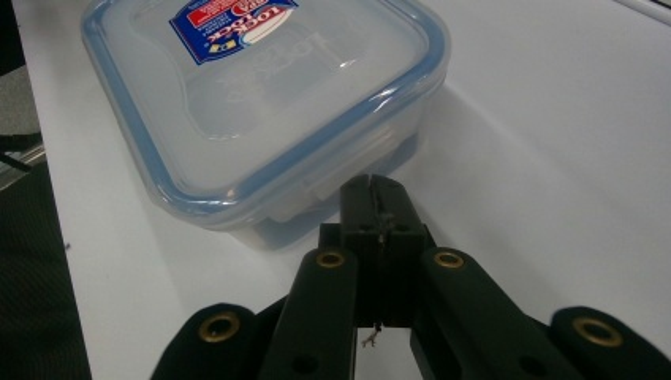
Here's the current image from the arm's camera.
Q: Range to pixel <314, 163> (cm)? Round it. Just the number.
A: 9
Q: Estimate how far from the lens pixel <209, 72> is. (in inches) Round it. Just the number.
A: 4
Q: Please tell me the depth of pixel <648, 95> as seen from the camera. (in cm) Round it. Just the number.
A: 13
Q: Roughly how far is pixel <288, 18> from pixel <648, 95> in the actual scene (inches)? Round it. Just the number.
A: 5
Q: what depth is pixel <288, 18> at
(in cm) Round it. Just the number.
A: 11
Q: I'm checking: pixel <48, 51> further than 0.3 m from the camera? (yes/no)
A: No.
